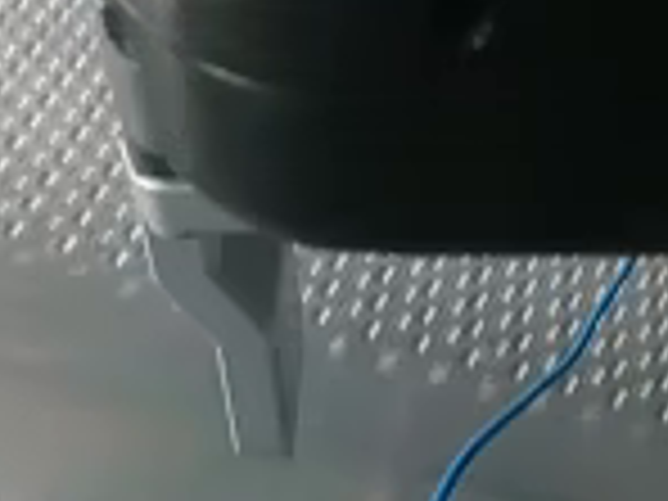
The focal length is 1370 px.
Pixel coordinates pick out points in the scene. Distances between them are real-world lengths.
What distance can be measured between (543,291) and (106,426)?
0.210m

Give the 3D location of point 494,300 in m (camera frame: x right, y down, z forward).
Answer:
(0.066, 0.020, 0.563)

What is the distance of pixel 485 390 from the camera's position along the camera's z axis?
1.679ft

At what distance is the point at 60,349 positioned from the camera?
479mm

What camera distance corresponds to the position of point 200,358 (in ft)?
1.611

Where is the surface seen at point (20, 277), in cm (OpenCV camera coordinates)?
(-11.3, 1.0, 50.8)

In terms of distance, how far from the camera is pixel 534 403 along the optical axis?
1.676 ft

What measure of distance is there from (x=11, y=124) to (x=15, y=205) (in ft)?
0.202

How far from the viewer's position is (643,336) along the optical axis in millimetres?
567

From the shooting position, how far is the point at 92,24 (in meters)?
0.682

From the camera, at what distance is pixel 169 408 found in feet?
1.529

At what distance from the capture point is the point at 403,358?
517 millimetres

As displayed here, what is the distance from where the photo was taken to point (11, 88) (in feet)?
2.016

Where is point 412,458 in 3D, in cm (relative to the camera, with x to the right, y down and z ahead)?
(2.7, 7.2, 47.0)

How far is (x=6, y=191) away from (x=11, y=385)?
0.115 meters

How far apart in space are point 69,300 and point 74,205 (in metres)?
0.062
